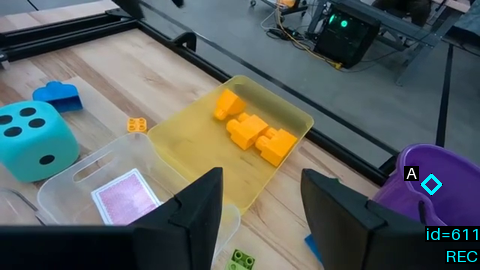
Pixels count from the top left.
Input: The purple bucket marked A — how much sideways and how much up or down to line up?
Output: Jog 30.9 centimetres to the right and 16.2 centimetres down.
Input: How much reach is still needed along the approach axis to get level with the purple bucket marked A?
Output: Around 25.5 centimetres to go.
